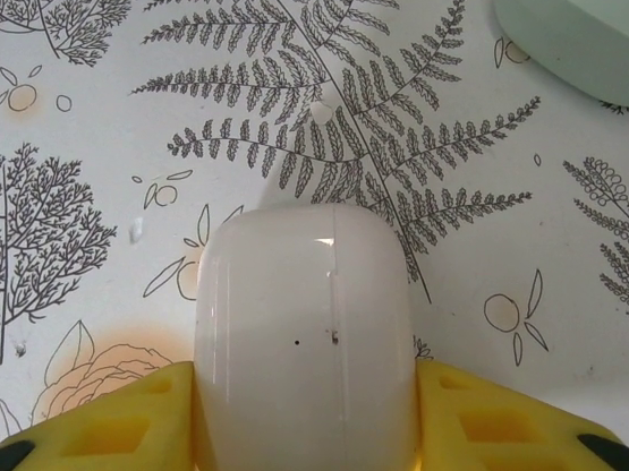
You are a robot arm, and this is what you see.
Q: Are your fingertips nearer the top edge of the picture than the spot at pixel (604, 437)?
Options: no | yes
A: yes
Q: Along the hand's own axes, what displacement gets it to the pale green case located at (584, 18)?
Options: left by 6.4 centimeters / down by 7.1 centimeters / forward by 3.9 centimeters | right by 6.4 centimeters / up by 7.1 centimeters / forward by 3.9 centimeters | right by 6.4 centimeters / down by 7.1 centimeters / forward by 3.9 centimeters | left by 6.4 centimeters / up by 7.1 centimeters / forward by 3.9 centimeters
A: right by 6.4 centimeters / up by 7.1 centimeters / forward by 3.9 centimeters
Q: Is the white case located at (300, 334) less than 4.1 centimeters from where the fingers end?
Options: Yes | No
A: Yes
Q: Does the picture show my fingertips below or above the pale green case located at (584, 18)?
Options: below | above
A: below
